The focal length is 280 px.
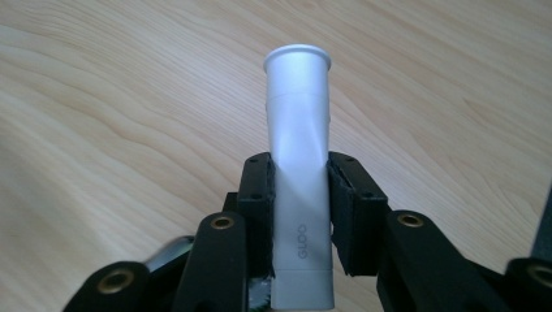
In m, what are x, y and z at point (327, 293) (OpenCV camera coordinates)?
(0.015, 0.039, 0.081)

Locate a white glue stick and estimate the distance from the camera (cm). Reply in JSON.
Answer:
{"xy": [298, 163], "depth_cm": 8.5}

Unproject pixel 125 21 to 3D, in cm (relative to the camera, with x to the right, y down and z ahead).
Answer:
(-12.6, -11.3, 23.6)

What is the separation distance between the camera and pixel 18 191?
182 mm

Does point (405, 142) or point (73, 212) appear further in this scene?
point (405, 142)

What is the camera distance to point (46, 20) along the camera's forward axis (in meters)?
0.232

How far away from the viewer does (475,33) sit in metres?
0.256

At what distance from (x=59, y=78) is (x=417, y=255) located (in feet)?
0.855

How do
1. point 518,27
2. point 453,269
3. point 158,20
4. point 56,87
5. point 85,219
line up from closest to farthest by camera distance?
point 453,269
point 85,219
point 56,87
point 158,20
point 518,27

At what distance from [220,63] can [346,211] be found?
0.188m

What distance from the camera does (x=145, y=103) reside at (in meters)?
0.210

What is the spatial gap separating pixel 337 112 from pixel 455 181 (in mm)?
98

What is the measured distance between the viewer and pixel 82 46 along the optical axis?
22.5 centimetres

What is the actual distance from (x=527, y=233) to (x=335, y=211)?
19.6 centimetres

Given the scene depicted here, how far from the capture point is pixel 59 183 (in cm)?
18.5

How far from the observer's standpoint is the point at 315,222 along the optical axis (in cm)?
8.3

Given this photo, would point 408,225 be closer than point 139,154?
Yes

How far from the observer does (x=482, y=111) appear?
227 mm
